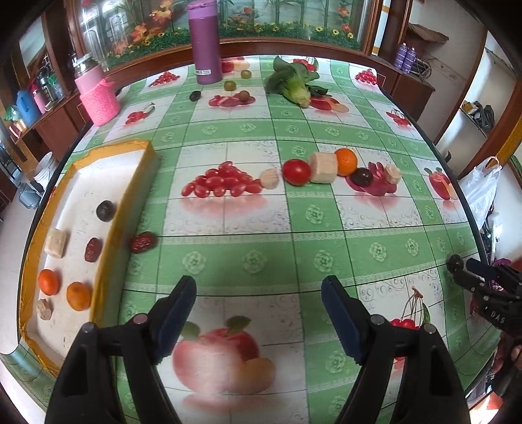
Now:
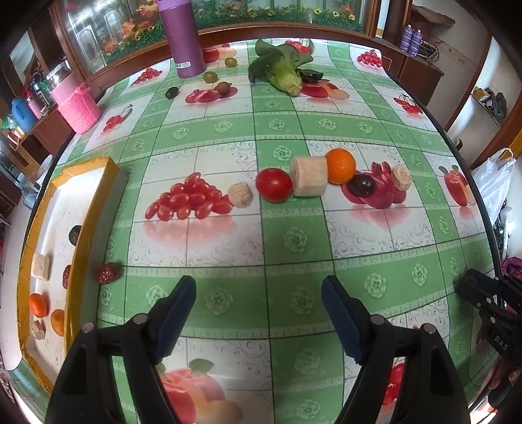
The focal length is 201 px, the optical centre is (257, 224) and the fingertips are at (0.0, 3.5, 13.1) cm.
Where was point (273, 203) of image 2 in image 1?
[295, 186]
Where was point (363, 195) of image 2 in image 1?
[363, 184]
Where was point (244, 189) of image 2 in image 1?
[274, 173]
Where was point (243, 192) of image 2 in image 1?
[273, 176]
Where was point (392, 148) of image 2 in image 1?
[384, 152]
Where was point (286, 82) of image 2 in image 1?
[298, 95]
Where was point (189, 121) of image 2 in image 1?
[216, 121]
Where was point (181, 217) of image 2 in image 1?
[217, 194]
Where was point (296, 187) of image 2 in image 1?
[314, 174]
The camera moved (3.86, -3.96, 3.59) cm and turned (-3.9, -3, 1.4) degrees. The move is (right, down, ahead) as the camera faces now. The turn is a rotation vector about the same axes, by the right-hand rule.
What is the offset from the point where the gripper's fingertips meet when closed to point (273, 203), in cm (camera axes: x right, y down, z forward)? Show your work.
Match in image 1: (295, 186)
Lens distortion: small
With the camera's turn undone = (295, 186) rotated by (3.9, 3, -1.4) degrees = (306, 170)
Disparity in x = 306 - 273 = 33 px
Pixels from centre = 306 - 257 = 49 px
Depth = (focal length · move right - pixels from centre · move ahead) / disparity = (201 · 3.86 - 49 · 3.59) / 33 = (775.86 - 175.91) / 33 = 599.95 / 33 = 18.2 cm
Right of the camera = (x - centre x) · depth / focal length = (273 - 257) · 18.2 / 201 = 1.4 cm
Down from the camera = (y - centre y) · depth / focal length = (203 - 224) · 18.2 / 201 = -1.9 cm
Offset = (right, down, depth) - fingertips = (1.4, -1.9, 18.2) - (0.0, 3.5, 13.1) = (1.4, -5.4, 5.1) cm
If I closed now, would that point be between the fingertips? no
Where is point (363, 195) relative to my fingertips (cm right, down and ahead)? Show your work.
Match in image 1: (363, 184)
Lens distortion: too large to triangulate
Estimated depth ≈ 17.4 cm
Right of the camera ≈ 10.3 cm
Down from the camera ≈ -2.9 cm
Offset = (right, down, depth) - fingertips = (10.3, -2.9, 17.4) - (0.0, 3.5, 13.1) = (10.3, -6.4, 4.3) cm
If I closed now, would that point be between the fingertips? no
